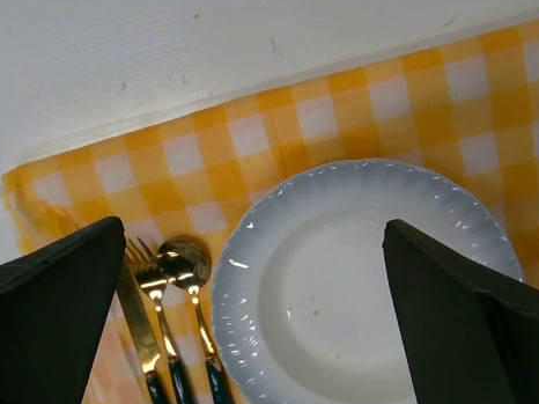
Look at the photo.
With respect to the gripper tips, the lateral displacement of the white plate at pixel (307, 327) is 34 millimetres right.
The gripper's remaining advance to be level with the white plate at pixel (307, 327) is 47 millimetres.
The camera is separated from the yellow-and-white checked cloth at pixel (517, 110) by 299 millimetres.
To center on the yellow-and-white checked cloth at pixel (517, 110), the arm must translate right.
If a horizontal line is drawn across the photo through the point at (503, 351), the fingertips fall above it.
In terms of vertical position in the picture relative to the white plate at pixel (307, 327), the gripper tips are further up.
